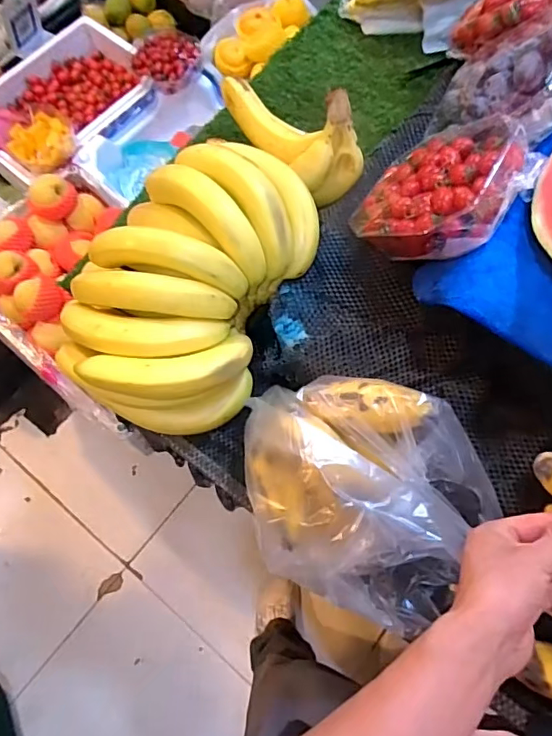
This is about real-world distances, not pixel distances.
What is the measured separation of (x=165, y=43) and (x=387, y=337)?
0.99 meters

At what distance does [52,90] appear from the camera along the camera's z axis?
1239mm

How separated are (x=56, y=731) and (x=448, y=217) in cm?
144.1

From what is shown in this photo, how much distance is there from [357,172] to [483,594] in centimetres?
42.0

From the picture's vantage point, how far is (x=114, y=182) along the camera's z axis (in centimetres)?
118.1

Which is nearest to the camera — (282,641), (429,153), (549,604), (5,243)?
(549,604)

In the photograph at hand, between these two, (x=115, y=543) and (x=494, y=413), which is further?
(x=115, y=543)

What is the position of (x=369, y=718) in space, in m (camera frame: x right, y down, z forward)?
(0.056, 0.210, 0.310)

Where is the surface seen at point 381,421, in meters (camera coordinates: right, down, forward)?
(0.092, 0.047, 0.450)

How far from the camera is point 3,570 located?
4.405ft

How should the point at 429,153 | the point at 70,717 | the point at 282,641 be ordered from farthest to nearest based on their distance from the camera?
the point at 70,717
the point at 282,641
the point at 429,153

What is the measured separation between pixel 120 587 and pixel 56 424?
48.6 cm

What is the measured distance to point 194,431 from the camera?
530 millimetres

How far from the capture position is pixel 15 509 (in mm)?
1393

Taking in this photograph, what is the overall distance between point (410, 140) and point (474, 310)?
254 millimetres

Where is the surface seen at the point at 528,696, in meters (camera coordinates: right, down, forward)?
(0.233, 0.303, 0.475)

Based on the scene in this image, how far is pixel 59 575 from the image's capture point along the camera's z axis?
1.35 meters

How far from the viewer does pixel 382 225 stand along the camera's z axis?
0.49m

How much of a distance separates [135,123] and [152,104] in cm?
6.1

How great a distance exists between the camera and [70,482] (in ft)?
4.70

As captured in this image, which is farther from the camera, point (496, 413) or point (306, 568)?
point (496, 413)

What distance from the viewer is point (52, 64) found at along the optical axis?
126.5 cm
